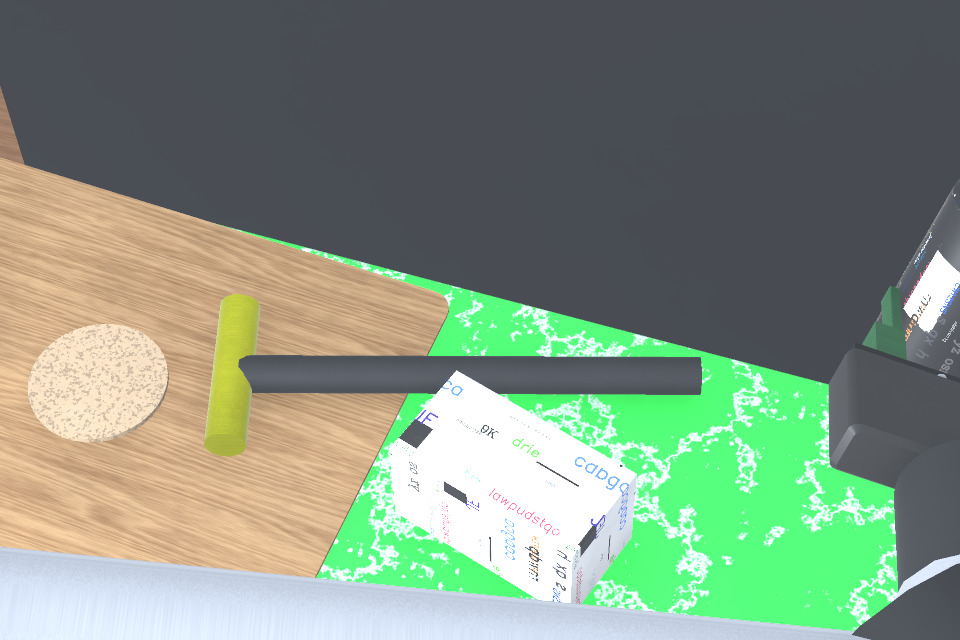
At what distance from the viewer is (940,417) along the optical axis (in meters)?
0.907

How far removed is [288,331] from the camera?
4.337 ft

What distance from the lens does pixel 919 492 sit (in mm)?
865

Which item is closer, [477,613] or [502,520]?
[477,613]

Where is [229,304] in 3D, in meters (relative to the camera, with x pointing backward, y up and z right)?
(-1.304, 0.010, -0.165)

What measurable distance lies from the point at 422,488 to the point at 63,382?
10.53 inches

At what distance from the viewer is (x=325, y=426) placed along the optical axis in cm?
127.6

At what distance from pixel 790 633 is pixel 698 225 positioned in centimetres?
101.9

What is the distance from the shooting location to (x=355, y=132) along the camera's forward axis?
1.811 meters

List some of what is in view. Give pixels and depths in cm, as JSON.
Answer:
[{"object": "hammer", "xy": [408, 374], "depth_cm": 127.1}, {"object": "box", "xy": [512, 491], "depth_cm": 115.9}]

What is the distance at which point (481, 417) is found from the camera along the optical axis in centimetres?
119.1

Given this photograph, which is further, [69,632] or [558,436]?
[558,436]

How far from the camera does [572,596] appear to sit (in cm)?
117.4

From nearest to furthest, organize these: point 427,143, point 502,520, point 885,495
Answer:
point 502,520
point 885,495
point 427,143

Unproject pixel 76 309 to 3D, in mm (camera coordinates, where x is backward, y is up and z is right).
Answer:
(-1336, 7, -273)

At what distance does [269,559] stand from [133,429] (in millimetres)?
134

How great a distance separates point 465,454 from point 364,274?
0.716 feet

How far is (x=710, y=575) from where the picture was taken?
1211 millimetres
